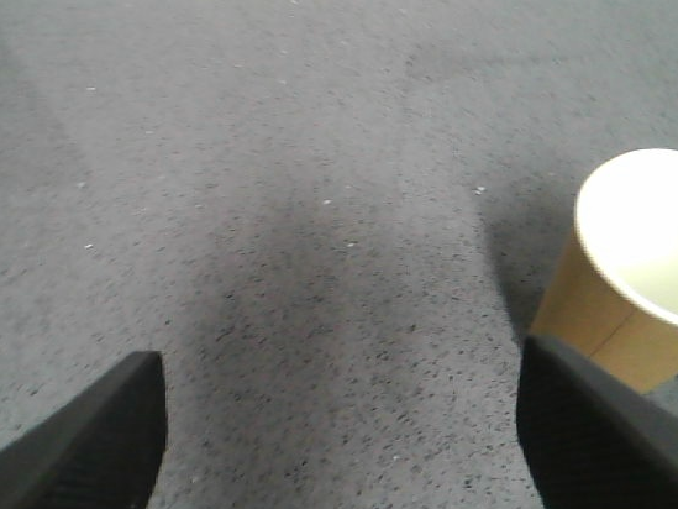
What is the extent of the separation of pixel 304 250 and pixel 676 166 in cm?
20.9

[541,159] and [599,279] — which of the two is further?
[541,159]

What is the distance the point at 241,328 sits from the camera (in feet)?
1.164

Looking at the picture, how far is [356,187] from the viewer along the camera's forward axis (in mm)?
417

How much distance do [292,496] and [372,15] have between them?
1.291ft

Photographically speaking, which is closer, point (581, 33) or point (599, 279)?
point (599, 279)

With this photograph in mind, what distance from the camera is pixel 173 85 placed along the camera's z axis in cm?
46.9

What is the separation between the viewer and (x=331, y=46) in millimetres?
499

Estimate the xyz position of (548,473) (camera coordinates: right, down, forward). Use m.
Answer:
(0.035, 0.036, 0.103)

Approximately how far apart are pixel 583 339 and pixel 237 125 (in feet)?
0.926

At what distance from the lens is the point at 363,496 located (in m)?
0.306

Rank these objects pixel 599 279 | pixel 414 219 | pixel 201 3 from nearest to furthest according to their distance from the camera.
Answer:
1. pixel 599 279
2. pixel 414 219
3. pixel 201 3

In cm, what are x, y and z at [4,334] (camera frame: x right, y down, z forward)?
(-18.8, 4.5, 34.9)

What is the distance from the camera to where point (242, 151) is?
43.2cm

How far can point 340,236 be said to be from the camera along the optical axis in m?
0.393

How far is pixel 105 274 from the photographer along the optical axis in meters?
0.373

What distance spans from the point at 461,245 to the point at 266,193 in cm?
13.4

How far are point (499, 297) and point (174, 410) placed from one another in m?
0.197

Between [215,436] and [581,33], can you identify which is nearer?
[215,436]

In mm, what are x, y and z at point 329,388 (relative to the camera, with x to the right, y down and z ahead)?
(-5, 73, 336)

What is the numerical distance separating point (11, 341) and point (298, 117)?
0.239 m

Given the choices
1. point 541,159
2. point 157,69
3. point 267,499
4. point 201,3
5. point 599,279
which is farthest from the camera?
point 201,3

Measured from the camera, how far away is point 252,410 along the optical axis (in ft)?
1.075
